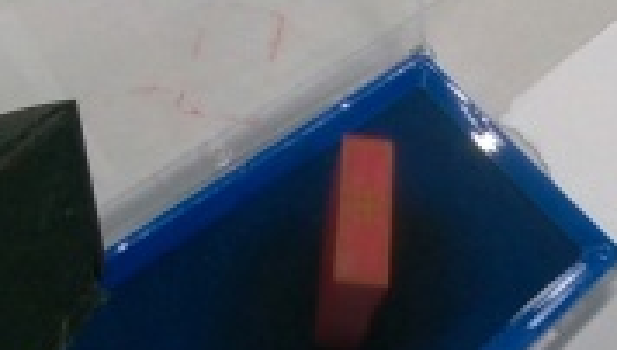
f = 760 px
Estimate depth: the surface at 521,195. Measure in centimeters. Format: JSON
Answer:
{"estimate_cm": 20.1}
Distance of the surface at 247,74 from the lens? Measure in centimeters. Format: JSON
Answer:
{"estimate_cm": 21.0}
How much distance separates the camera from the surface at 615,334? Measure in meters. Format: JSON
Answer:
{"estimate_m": 0.198}
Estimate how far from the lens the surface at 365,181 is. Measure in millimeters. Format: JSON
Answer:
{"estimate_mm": 150}
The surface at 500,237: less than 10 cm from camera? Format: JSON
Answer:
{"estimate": false}
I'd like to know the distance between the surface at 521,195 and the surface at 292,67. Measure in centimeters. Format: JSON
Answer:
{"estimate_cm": 7.5}
